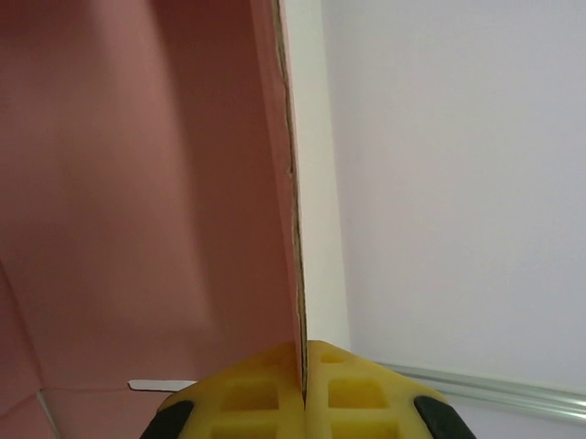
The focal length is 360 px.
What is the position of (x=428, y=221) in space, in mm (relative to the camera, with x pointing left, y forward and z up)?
(-200, 535, -3)

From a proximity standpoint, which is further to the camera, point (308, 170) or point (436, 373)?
point (436, 373)

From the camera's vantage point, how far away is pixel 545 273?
50.4 centimetres

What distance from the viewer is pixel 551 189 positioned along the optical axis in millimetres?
457

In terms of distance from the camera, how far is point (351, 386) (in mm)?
71

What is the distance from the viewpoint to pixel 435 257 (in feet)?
1.82

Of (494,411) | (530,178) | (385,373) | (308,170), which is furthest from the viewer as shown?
(494,411)

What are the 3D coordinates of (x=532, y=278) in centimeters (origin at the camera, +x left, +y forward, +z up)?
(-34.5, 51.5, -8.6)

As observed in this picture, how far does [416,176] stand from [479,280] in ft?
0.63

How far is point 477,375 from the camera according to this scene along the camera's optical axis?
2.053 ft

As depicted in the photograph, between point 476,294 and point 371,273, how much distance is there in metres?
0.17

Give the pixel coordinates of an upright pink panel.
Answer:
(138, 183)

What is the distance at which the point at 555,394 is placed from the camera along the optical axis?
1.875 ft

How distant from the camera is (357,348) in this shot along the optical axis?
2.282 feet

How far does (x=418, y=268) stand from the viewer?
57.5cm

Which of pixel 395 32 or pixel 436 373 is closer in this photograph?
pixel 395 32

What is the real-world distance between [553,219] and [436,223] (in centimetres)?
14.7

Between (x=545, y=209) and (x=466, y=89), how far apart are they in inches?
7.57
